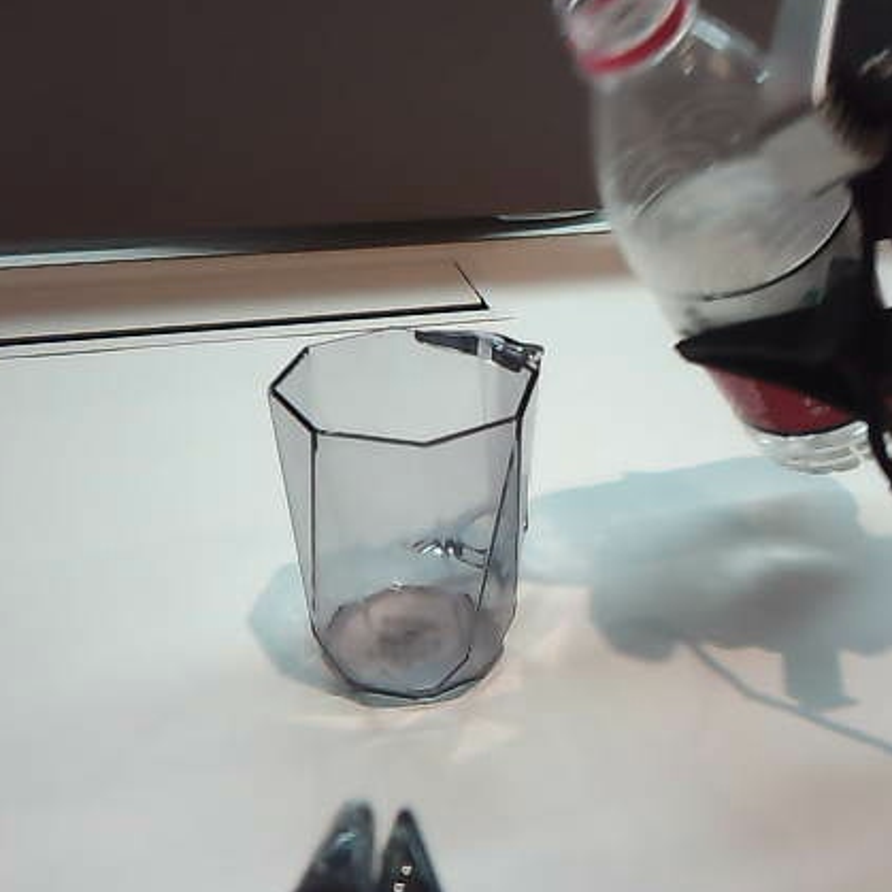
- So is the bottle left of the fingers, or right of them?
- right
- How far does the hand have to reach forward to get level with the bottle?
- about 0.214 meters
